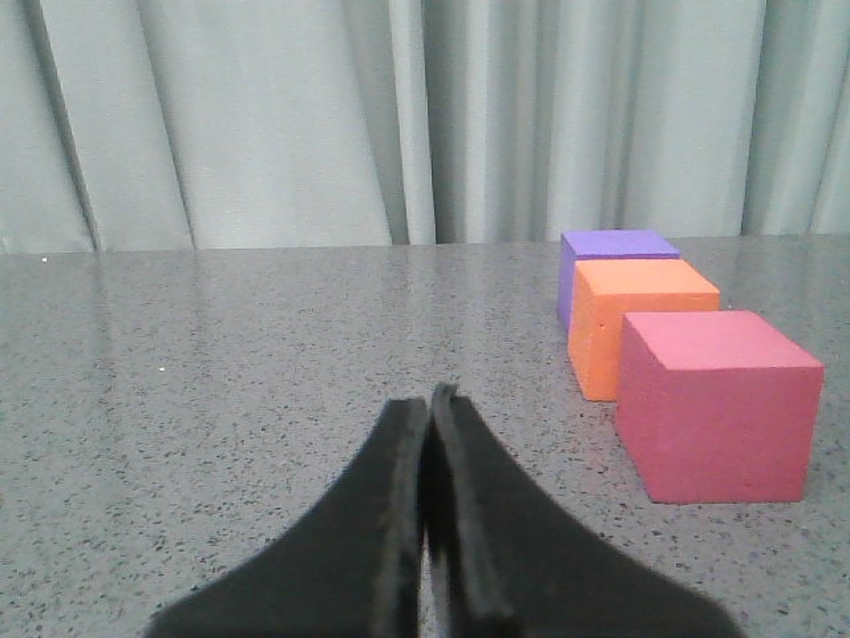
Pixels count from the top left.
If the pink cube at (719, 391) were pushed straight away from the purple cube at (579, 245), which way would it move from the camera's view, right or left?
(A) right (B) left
A
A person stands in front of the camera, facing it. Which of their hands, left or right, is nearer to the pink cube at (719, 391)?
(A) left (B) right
A
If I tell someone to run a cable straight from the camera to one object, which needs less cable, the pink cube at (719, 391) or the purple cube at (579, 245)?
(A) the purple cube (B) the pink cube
B
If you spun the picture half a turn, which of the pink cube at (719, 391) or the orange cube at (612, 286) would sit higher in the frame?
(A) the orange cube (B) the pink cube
B
